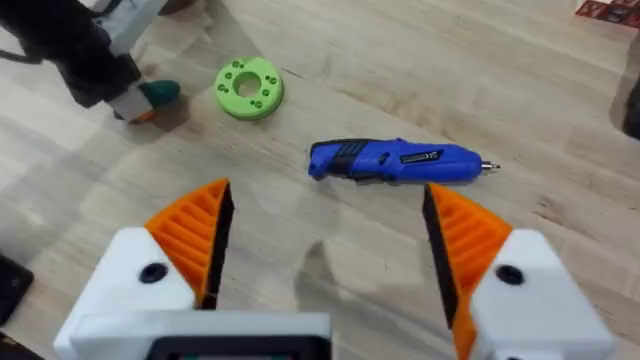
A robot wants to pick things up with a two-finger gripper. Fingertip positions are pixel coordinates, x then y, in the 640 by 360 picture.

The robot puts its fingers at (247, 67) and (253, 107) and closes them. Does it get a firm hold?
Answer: No

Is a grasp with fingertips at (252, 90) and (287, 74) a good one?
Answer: Yes

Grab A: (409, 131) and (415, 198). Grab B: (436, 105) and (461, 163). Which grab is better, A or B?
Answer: A

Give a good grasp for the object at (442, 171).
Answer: [[390, 135], [391, 192]]

